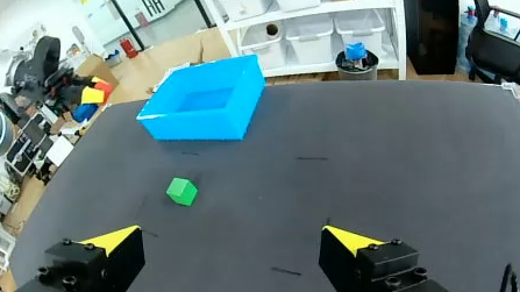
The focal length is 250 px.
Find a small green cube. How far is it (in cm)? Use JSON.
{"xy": [182, 190], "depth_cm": 35.2}
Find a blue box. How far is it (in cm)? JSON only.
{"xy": [207, 100], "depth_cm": 54.3}
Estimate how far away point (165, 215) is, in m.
0.368
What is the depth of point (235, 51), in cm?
160.9
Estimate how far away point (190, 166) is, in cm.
42.2
